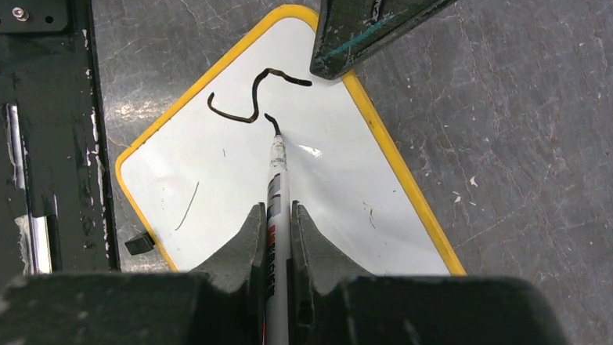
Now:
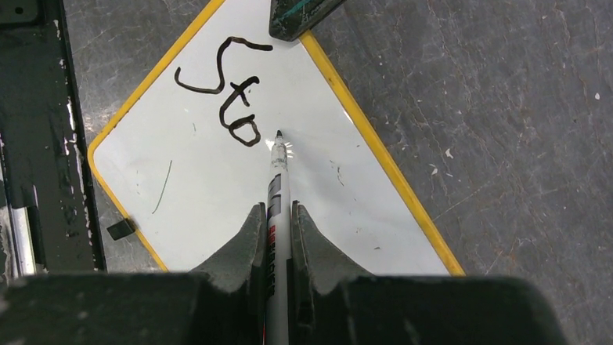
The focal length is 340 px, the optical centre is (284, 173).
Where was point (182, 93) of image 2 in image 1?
[213, 118]
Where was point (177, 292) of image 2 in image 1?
on the gripper
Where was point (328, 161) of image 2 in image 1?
[360, 202]
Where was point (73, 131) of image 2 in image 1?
[95, 142]
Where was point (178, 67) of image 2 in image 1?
[212, 93]
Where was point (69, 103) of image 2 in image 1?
[93, 113]
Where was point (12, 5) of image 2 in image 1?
[42, 14]
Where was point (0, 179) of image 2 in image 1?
[22, 187]
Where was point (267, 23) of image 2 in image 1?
[308, 59]
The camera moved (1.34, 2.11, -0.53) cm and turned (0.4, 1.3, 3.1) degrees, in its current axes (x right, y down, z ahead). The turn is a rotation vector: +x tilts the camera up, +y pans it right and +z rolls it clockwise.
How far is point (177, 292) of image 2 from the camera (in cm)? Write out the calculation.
In image 1: it moves with the camera, so can't triangulate
Depth by eye ≈ 3.6 cm
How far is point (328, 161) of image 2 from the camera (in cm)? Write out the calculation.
In image 1: (360, 202)
Lens distortion: small
With the camera's turn undone = (360, 202) rotated by (-0.4, -1.3, -3.1) degrees = (353, 200)
Parallax in y = 200 - 161 = 39 px
Pixels from centre = 200 - 173 = 27 px
Depth = (focal length × move down - pixels from centre × move ahead) / parallax = (340 × 2.11 - 27 × (-0.53)) / 39 = (717.4 - (-14.31)) / 39 = 731.71 / 39 = 18.8 cm
